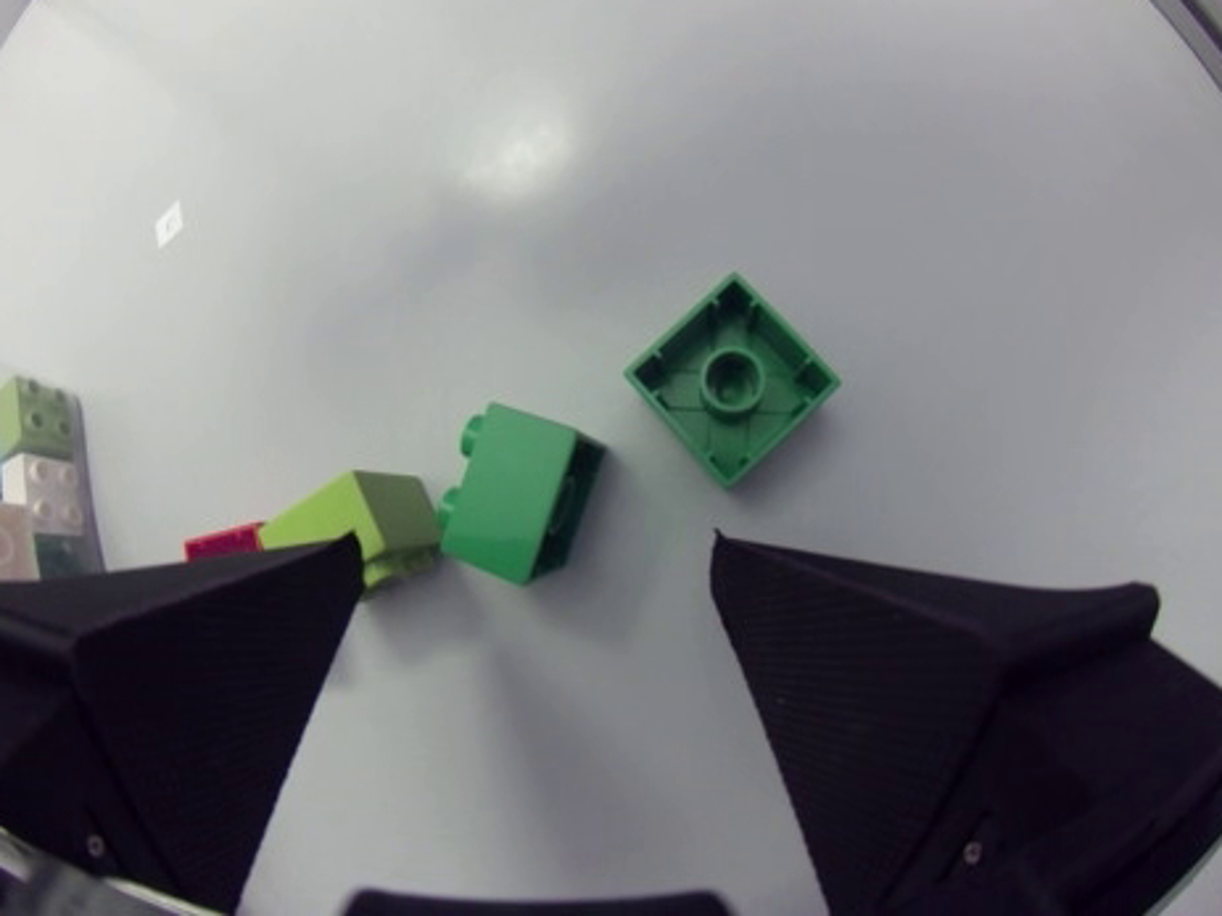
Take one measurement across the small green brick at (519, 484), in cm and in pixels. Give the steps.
Real size ≈ 3.1 cm
Edge pixels: (489, 571), (542, 419)
Apparent size = √((542 - 489)² + (571 - 419)²) = 161 px
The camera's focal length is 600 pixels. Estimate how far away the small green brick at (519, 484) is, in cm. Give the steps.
Distance from the camera = focal length · real size / apparent size = 600 · 3.1 / 161 = 11.6 cm
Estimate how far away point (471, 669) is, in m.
0.141
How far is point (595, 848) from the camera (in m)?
0.123
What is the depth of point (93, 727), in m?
0.036
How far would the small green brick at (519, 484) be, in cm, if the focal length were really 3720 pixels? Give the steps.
Distance from the camera = focal length · real size / apparent size = 3720 · 3.1 / 161 = 71.6 cm
